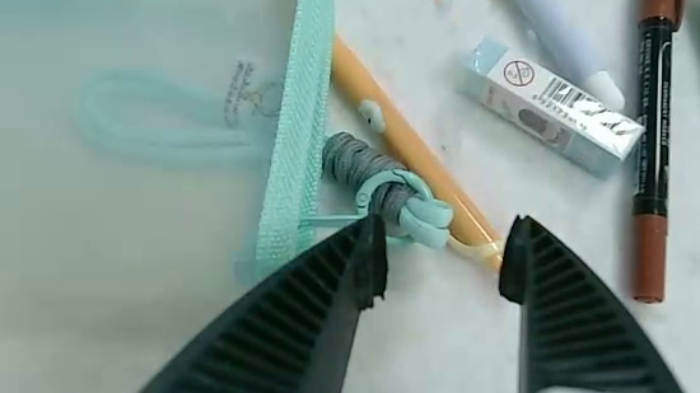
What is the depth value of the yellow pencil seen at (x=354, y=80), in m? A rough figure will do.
~0.20 meters.
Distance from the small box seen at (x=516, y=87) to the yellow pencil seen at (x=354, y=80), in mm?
~56 millimeters.
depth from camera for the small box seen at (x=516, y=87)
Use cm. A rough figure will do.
~19 centimeters.
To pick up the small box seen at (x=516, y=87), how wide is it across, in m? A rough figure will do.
~0.02 meters.
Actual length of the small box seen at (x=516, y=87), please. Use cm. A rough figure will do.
~6 centimeters.
